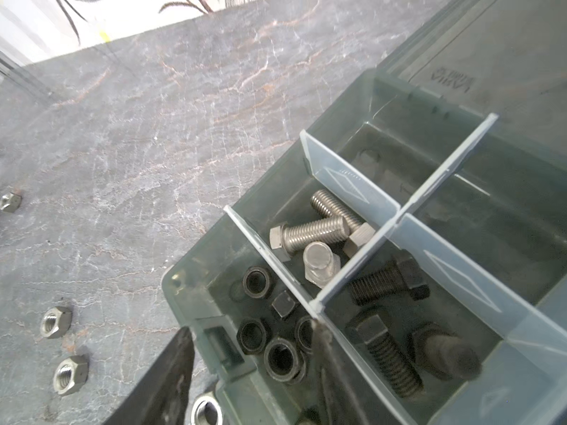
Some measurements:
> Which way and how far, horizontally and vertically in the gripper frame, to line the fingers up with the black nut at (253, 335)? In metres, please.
Right: 0.003 m, down: 0.060 m
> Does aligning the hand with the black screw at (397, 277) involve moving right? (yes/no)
Yes
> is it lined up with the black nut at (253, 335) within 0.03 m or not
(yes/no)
No
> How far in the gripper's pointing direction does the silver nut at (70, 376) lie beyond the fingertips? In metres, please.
0.064 m
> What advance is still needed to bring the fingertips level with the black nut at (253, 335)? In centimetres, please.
4.6 cm
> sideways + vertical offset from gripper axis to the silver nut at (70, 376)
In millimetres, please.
Left: 157 mm, down: 135 mm
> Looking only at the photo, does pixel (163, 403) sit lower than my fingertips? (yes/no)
Yes
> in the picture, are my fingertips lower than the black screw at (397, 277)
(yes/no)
Yes
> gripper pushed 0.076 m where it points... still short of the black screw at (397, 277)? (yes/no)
No
